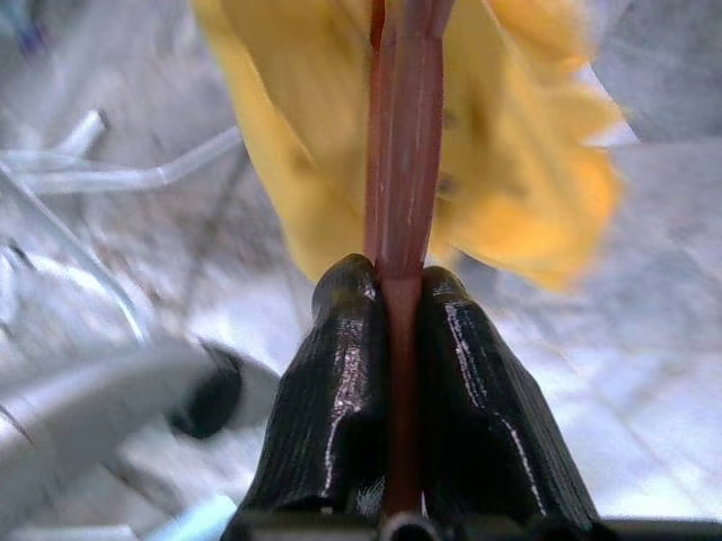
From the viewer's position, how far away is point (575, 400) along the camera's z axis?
656 mm

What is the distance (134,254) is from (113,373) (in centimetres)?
73.8

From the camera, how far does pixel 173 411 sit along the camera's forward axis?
41.1 centimetres

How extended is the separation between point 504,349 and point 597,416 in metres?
0.684

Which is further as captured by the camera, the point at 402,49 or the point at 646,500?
the point at 646,500

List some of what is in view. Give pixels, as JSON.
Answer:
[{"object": "red-brown hanger", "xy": [399, 135]}]

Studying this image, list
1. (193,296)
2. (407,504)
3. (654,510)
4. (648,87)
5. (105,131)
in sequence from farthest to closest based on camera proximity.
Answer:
(105,131)
(193,296)
(648,87)
(654,510)
(407,504)

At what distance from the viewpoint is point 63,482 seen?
31.1cm

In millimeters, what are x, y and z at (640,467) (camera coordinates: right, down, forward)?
(376, 272, 614)

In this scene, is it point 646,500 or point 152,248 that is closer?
point 646,500

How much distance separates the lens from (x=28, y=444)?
28.6cm

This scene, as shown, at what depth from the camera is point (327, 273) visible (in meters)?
0.089

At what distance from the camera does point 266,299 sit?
2.868ft

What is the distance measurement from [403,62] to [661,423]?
0.711m

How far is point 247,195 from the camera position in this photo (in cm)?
94.0

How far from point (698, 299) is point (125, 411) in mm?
709

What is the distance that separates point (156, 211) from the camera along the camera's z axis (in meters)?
1.030

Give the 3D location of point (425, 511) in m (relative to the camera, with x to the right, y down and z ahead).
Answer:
(0.010, 0.037, 0.068)
